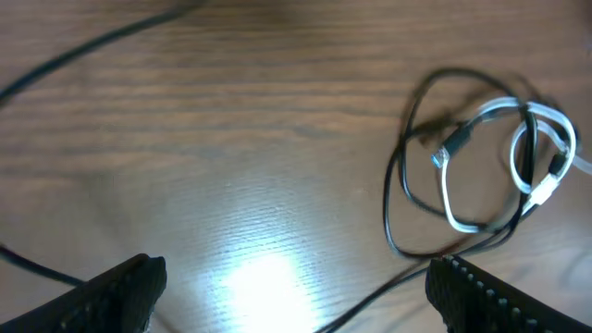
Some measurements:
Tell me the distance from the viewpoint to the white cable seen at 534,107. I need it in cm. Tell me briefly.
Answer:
It's about 29.6 cm away.
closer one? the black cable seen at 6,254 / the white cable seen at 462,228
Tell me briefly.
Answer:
Going with the black cable.
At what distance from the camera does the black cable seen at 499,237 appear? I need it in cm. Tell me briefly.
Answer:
Close to 31.1 cm.
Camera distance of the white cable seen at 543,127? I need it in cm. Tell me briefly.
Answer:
Maybe 30.2 cm.
